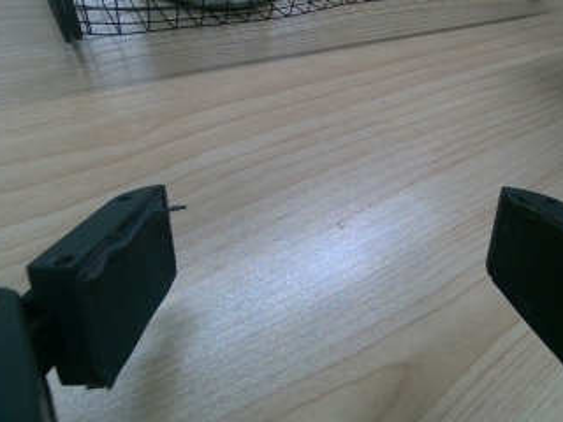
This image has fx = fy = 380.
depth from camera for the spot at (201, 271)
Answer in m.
0.129 m.
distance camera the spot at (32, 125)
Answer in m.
Close to 0.152 m.
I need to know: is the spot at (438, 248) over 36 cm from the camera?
Nope.
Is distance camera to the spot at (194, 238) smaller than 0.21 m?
Yep.
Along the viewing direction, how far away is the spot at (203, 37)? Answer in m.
Somewhere near 0.202 m.
